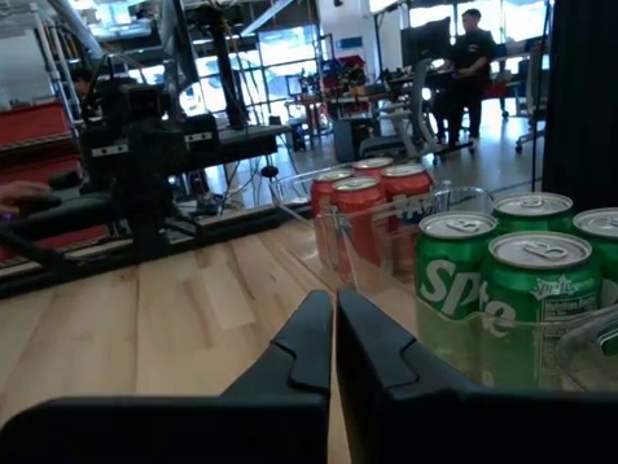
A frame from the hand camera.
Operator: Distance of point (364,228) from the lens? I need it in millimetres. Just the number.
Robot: 475
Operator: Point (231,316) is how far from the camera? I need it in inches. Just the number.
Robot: 19.1
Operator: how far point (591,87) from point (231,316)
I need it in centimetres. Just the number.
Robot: 152.8
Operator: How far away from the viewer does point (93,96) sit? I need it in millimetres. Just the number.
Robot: 577
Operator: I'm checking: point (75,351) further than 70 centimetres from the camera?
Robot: no
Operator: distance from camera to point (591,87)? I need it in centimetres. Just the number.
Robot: 145.8
